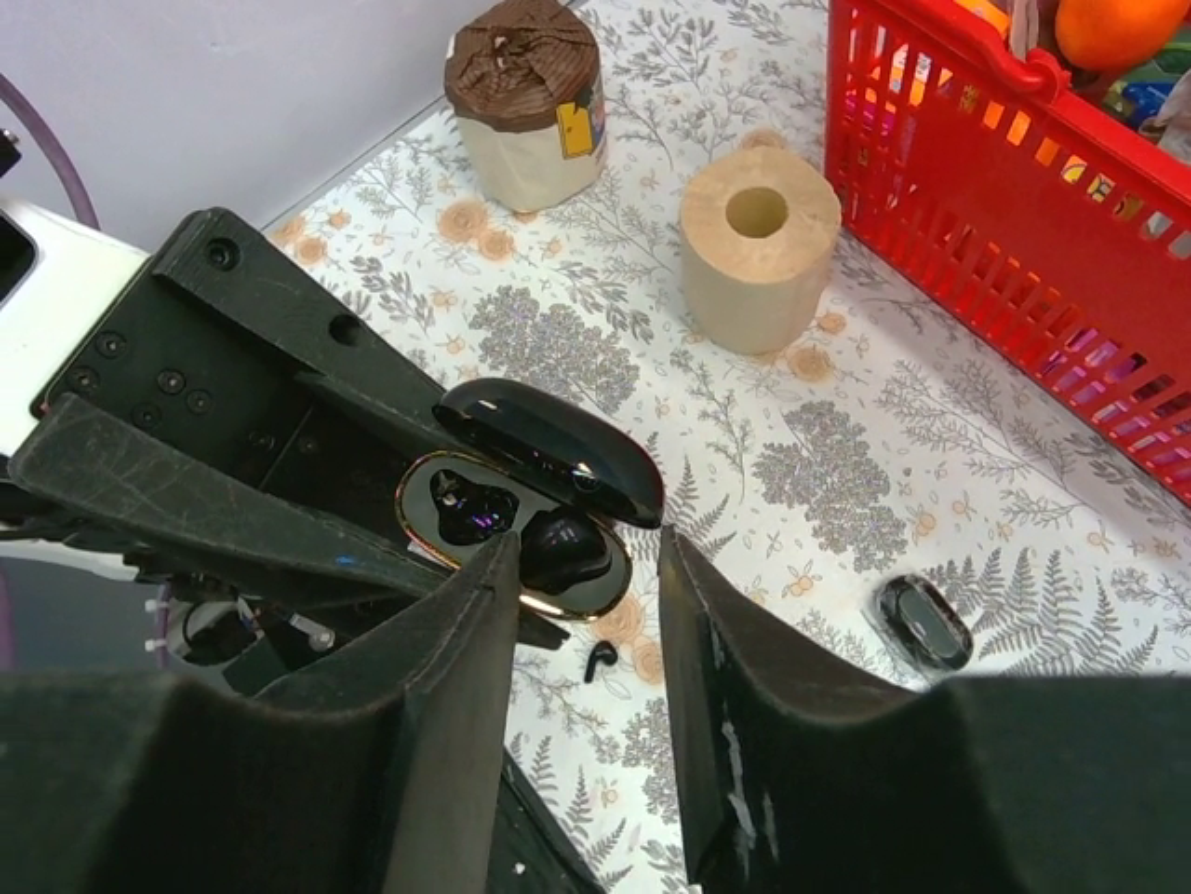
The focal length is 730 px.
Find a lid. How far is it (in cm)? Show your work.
Location: (548, 442)
Endpoints: (450, 391), (663, 505)
Span in the image = √((663 - 450)² + (505 - 391)²) = 242 px
Physical span ≈ 5.1 cm
Depth = focal length × physical span / span in the image = 730 × 5.1 / 242 = 15.4 cm
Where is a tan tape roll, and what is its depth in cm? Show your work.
Location: (758, 218)
Endpoints: (760, 148), (760, 352)
Span in the image = 352 - 148 = 204 px
Physical span ≈ 14.4 cm
Depth = focal length × physical span / span in the image = 730 × 14.4 / 204 = 51.5 cm
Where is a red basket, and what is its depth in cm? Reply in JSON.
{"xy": [1011, 200], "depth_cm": 40.9}
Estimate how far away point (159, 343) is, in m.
0.176
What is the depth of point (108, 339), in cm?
16.7
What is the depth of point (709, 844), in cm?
7.6
